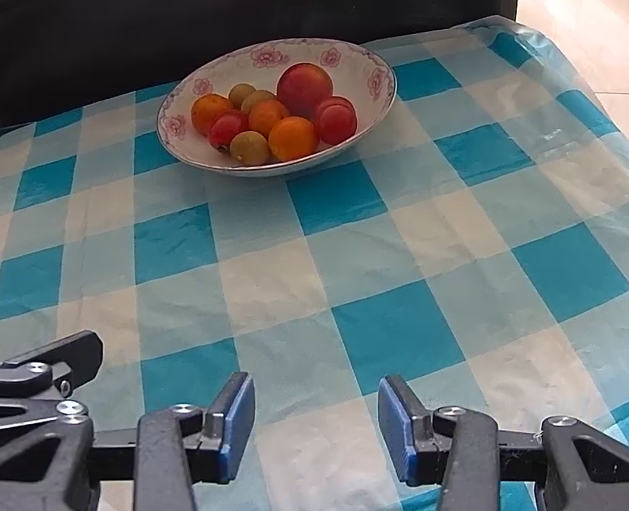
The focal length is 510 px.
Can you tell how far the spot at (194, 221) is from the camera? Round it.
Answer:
34 cm
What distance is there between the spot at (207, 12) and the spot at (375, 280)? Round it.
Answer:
31 cm
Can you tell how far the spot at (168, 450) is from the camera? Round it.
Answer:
8 cm
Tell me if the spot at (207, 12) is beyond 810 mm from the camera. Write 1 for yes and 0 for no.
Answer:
0
